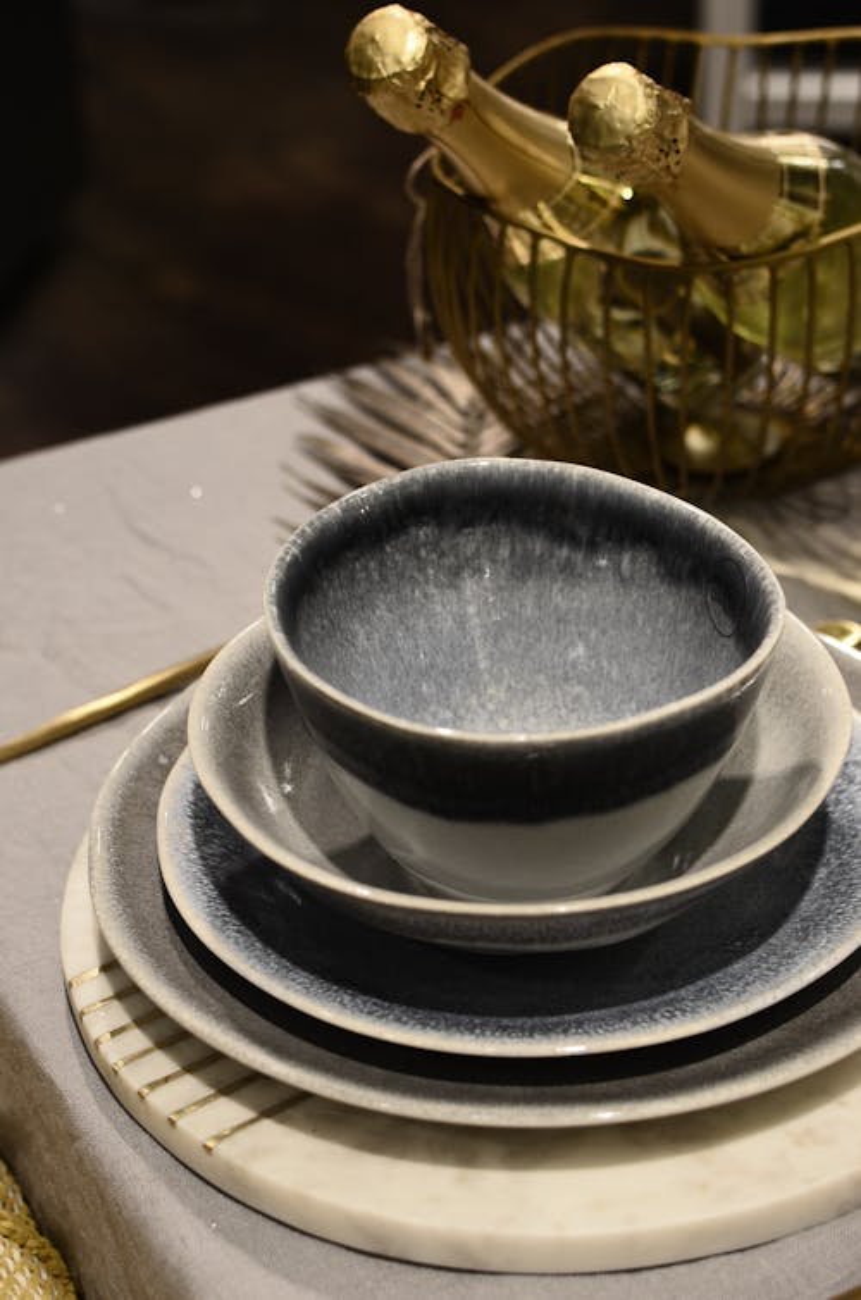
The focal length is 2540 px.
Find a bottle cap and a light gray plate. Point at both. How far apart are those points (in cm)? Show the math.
Bottle cap: at (629, 126), depth ≈ 90.9 cm
Light gray plate: at (379, 889), depth ≈ 73.8 cm
Gap across the image ≈ 27.1 cm
Depth gap = 90.9 - 73.8 = 17.1 cm
Straight-line distance = √(gap across the image² + depth gap²) = √(27.1² + 17.1²) = 32.0 cm
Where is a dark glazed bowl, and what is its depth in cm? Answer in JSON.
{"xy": [524, 667], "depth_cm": 84.9}
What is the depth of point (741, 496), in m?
1.140
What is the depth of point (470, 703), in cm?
84.3
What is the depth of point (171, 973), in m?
0.746
